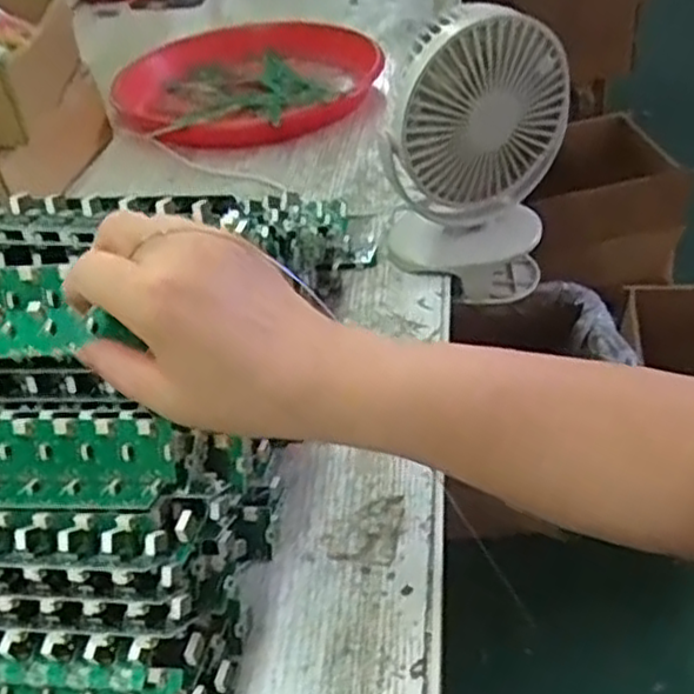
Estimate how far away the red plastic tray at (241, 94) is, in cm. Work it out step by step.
Edge pixels: (110, 103), (384, 70)
Physical size ≈ 31.3 cm
Size in the image = √((384 - 110)² + (103 - 70)²) = 276 px
Focal length ≈ 800 px
Depth = focal length × physical size / size in the image = 800 × 31.3 / 276 = 90.7 cm
